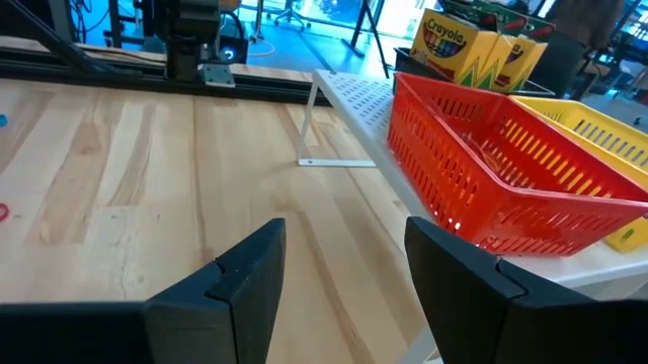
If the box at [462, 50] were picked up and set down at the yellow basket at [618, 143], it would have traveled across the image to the right.
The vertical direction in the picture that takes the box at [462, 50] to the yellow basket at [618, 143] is down.
